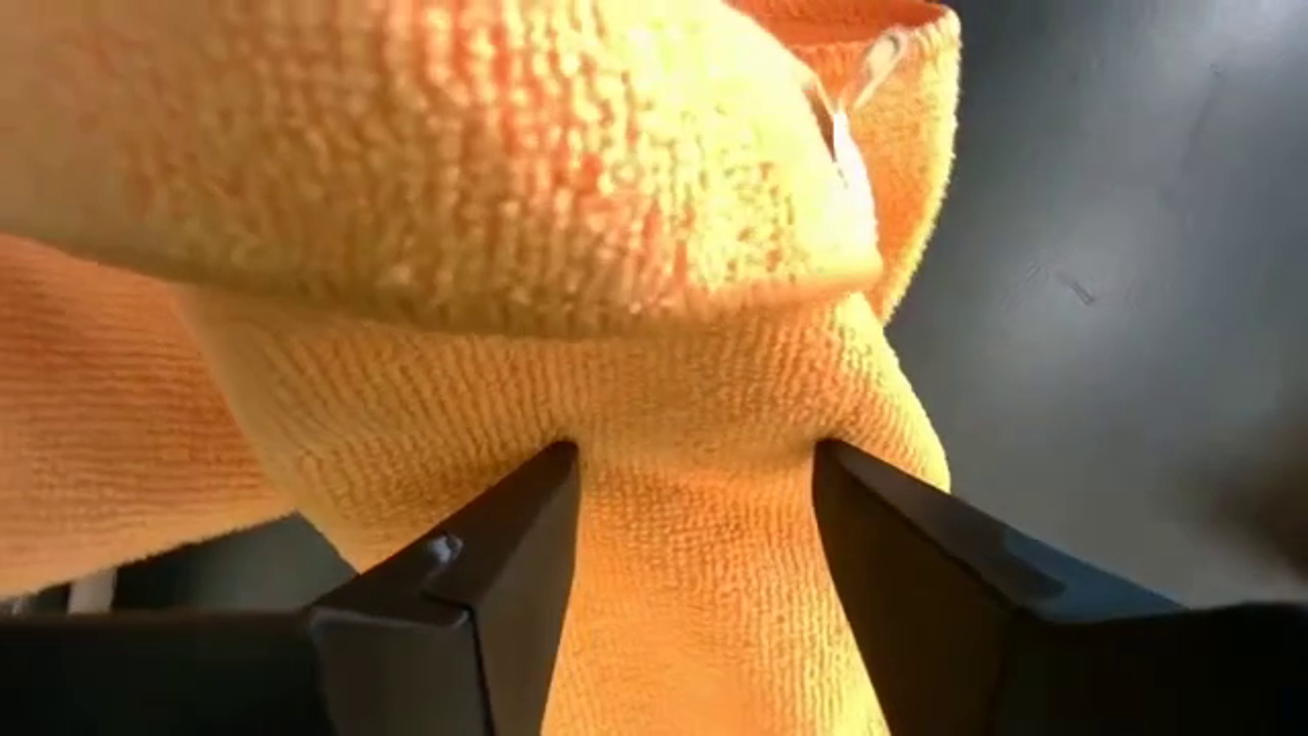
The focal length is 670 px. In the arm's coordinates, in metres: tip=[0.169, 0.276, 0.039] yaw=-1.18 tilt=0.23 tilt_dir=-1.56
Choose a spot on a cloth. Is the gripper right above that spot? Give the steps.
Cloth: pixel (706, 514)
Going straight down, the gripper lands at: (714, 477)
Error right in the image ≈ -0.001 m
Error up in the image ≈ -0.007 m
Image right, in the arm's axes = (cos(yaw), sin(yaw)) = (cos(-1.18), sin(-1.18)) = (0.381, -0.925)
Image up, in the arm's axes = (-sin(yaw), cos(yaw)) = (0.925, 0.381)
Move = error right × image right + error up × image up = -0.001 × (0.381, -0.925) + (-0.007) × (0.925, 0.381) = (-0.007, -0.002) m
Target = tip + move = (0.169, 0.276) + (-0.007, -0.002) = (0.162, 0.274) m
Distance to move = √((-0.007)² + (-0.002)²) = 0.007 m
Lined up (within 0.02 m)? 0.007 < 0.02, so yes
